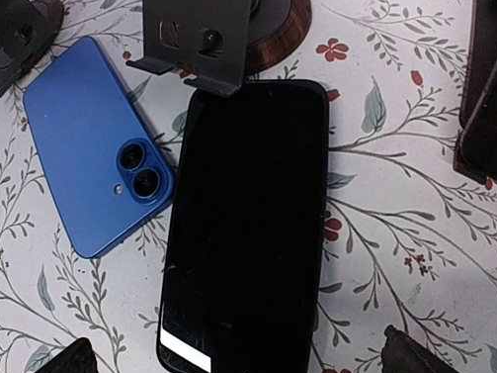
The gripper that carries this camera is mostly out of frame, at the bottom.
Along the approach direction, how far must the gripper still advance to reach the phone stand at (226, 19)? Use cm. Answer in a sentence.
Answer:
I'd say 10.0 cm.
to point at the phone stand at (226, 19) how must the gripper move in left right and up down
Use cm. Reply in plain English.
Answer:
0.5 cm to the left and 9.6 cm up to line up with the phone stand at (226, 19).
